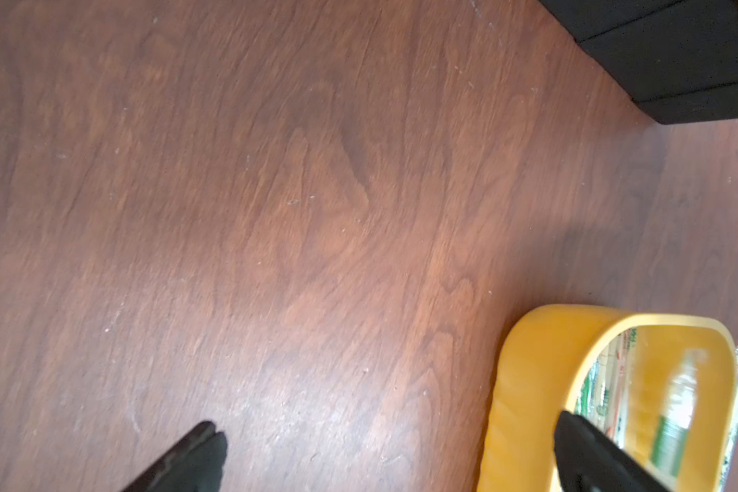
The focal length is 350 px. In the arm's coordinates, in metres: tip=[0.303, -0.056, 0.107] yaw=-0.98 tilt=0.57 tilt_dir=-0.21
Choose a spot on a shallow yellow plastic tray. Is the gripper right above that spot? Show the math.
Shallow yellow plastic tray: at (555, 341)
Going straight down, the gripper lands at: (318, 314)
Error right in the image ≈ 0.122 m
Error up in the image ≈ -0.019 m
Image right, in the arm's axes = (cos(yaw), sin(yaw)) = (cos(-0.98), sin(-0.98)) = (0.557, -0.830)
Image up, in the arm's axes = (-sin(yaw), cos(yaw)) = (0.830, 0.557)
Move = error right × image right + error up × image up = 0.122 × (0.557, -0.830) + (-0.019) × (0.830, 0.557) = (0.052, -0.112) m
New position = tip + move = (0.303, -0.056) + (0.052, -0.112) = (0.355, -0.168) m
Length of the move = √(0.052² + (-0.112)²) = 0.123 m
Lined up (within 0.02 m)? 0.123 ≥ 0.02, so no
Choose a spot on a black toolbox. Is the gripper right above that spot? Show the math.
Black toolbox: at (736, 11)
Going straight down, the gripper lands at: (318, 314)
Error right in the image ≈ 0.178 m
Error up in the image ≈ 0.136 m
Image right, in the arm's axes = (cos(yaw), sin(yaw)) = (cos(-0.98), sin(-0.98)) = (0.557, -0.830)
Image up, in the arm's axes = (-sin(yaw), cos(yaw)) = (0.830, 0.557)
Move = error right × image right + error up × image up = 0.178 × (0.557, -0.830) + 0.136 × (0.830, 0.557) = (0.212, -0.072) m
New position = tip + move = (0.303, -0.056) + (0.212, -0.072) = (0.515, -0.128) m
Length of the move = √(0.212² + (-0.072)²) = 0.224 m
Lined up (within 0.02 m)? 0.224 ≥ 0.02, so no
